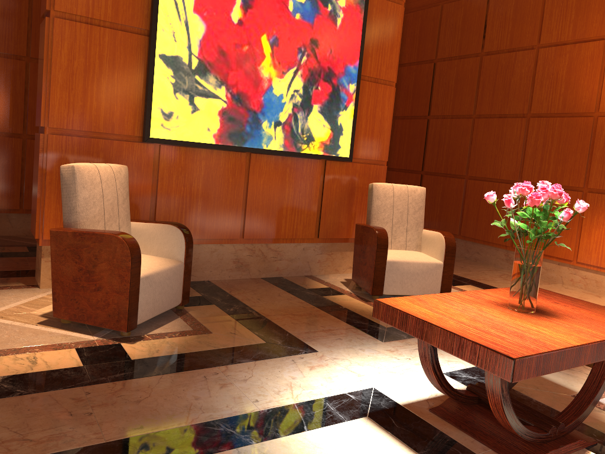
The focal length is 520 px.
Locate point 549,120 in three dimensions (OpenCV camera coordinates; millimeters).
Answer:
(2815, -971, 5975)

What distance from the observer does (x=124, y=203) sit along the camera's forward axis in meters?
3.54

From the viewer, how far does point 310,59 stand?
15.3 ft

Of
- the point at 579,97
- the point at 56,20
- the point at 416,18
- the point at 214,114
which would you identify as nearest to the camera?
the point at 56,20

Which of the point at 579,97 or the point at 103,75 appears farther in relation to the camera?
the point at 579,97

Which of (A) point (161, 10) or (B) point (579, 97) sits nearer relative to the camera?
(A) point (161, 10)

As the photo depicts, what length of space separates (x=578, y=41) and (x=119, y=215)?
16.9 ft

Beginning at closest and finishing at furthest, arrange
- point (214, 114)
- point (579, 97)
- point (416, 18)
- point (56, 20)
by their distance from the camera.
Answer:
point (56, 20) → point (214, 114) → point (579, 97) → point (416, 18)

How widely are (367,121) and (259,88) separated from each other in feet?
4.15

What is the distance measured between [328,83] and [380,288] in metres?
1.90

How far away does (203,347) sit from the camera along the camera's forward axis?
300 centimetres

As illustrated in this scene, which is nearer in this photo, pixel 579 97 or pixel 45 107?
pixel 45 107

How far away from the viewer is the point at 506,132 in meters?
6.44

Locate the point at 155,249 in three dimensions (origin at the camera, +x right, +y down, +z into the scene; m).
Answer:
(-1.01, 0.30, 3.60)

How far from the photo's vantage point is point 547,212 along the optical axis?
229 cm

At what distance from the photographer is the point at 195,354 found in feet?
9.46

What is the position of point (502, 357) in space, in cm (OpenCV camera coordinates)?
(68, 52, 178)

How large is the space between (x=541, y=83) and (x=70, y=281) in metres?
5.43

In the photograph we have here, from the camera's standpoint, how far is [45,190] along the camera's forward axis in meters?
3.72

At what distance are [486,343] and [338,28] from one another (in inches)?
142

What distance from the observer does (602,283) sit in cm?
547

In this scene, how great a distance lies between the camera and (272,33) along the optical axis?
4.43 metres

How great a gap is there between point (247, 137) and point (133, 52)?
1103 millimetres
